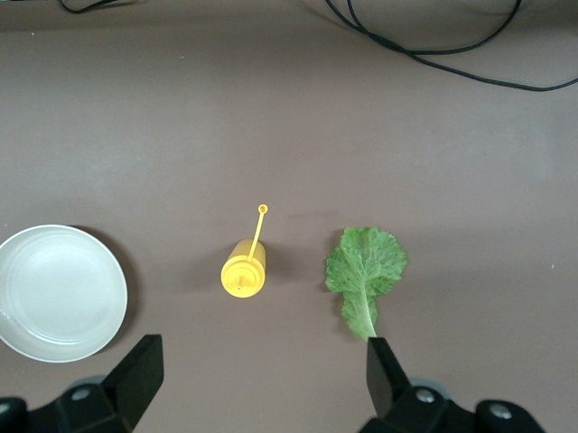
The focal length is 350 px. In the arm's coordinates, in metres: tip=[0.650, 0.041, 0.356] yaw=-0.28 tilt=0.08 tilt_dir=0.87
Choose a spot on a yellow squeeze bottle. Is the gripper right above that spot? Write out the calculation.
Yellow squeeze bottle: pixel (244, 270)
Where the gripper would land: (274, 247)
Gap right in the picture ≈ -0.031 m
Gap up in the picture ≈ -0.004 m
Picture right, in the arm's axes = (cos(yaw), sin(yaw)) = (cos(-0.28), sin(-0.28)) = (0.961, -0.276)
Picture up, in the arm's axes = (-sin(yaw), cos(yaw)) = (0.276, 0.961)
Move = gap right × picture right + gap up × picture up = -0.031 × (0.961, -0.276) + (-0.004) × (0.276, 0.961) = (-0.031, 0.005) m
Goal = tip + move = (0.650, 0.041) + (-0.031, 0.005) = (0.619, 0.046) m
Length of the move = √((-0.031)² + 0.005²) = 0.031 m
Lined up (within 0.02 m)? 0.031 ≥ 0.02, so no
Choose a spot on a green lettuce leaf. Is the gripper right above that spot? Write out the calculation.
Green lettuce leaf: pixel (368, 262)
Where the gripper would land: (274, 247)
Gap right in the picture ≈ 0.135 m
Gap up in the picture ≈ -0.022 m
Picture right, in the arm's axes = (cos(yaw), sin(yaw)) = (cos(-0.28), sin(-0.28)) = (0.961, -0.276)
Picture up, in the arm's axes = (-sin(yaw), cos(yaw)) = (0.276, 0.961)
Move = gap right × picture right + gap up × picture up = 0.135 × (0.961, -0.276) + (-0.022) × (0.276, 0.961) = (0.124, -0.058) m
Goal = tip + move = (0.650, 0.041) + (0.124, -0.058) = (0.774, -0.017) m
Length of the move = √(0.124² + (-0.058)²) = 0.137 m
Lined up (within 0.02 m)? 0.137 ≥ 0.02, so no
